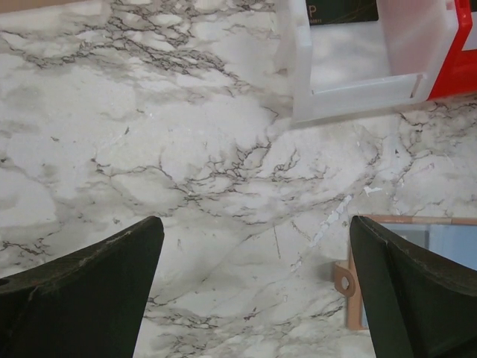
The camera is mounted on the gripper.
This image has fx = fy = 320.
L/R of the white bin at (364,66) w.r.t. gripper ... right
